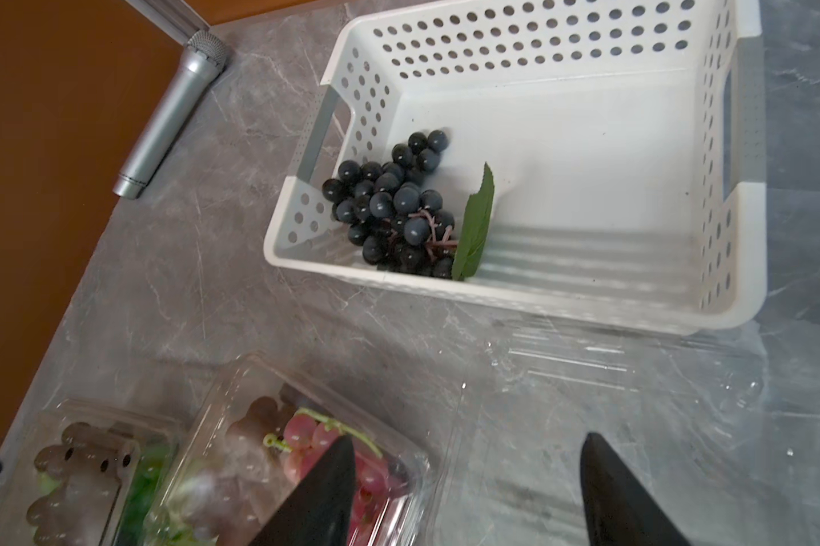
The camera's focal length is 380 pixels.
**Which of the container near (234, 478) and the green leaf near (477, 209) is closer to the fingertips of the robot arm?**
The green leaf

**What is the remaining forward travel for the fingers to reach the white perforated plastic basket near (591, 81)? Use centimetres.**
Roughly 28.1 centimetres

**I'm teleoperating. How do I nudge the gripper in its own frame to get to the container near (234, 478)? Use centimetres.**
Left: 14.9 centimetres, down: 14.9 centimetres and forward: 9.0 centimetres

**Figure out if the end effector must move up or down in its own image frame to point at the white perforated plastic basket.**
Up

